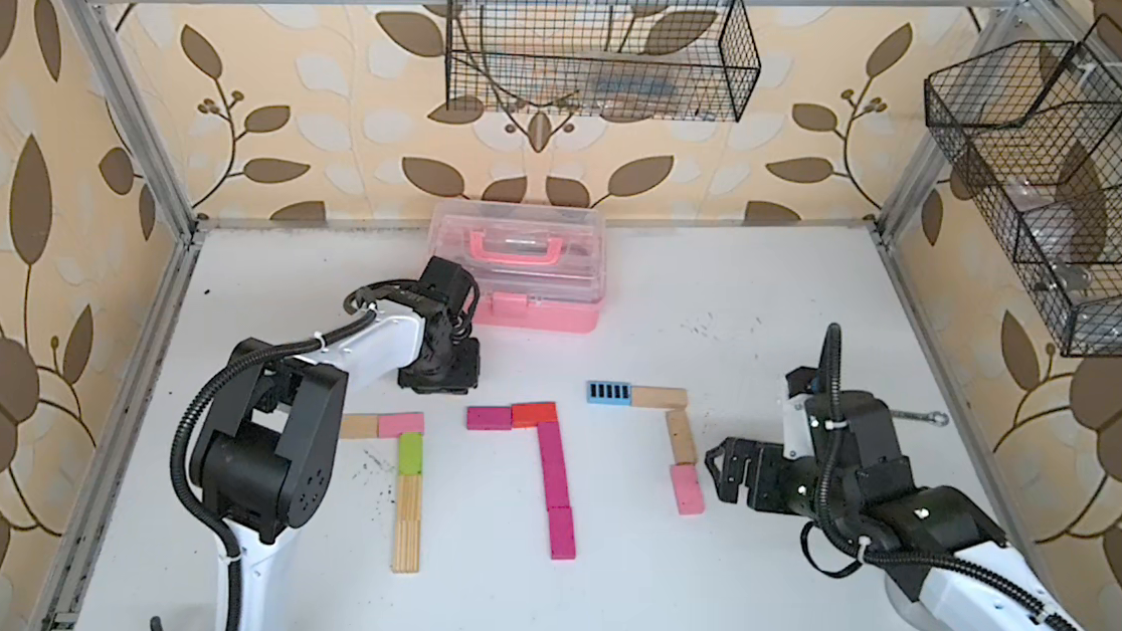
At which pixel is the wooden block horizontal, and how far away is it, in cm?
(673, 397), 101.5 cm
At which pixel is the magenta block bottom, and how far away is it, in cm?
(563, 539), 89.0 cm
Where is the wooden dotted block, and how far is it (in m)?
(684, 435), 0.981 m
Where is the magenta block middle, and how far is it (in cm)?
(552, 450), 97.1 cm
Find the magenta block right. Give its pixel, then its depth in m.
(555, 486), 0.929 m
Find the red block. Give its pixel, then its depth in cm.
(523, 414), 99.1 cm
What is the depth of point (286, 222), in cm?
125.8
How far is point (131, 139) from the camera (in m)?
1.108
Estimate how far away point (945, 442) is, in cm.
98.5
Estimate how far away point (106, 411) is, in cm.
106.2
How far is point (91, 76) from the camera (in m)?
1.015
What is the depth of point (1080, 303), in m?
0.639
